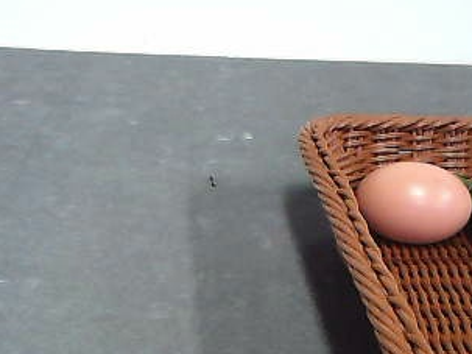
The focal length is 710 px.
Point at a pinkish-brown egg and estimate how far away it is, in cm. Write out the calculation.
Location: (415, 203)
Opposite edges: (413, 161), (413, 242)
Span in the image = 242 − 161 = 81 px
Real span ≈ 4.6 cm
Distance from the camera = focal length × real span / span in the image = 710 × 4.6 / 81 = 40.3 cm
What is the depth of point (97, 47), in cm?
74.4
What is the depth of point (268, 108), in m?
0.62
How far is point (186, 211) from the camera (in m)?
0.46
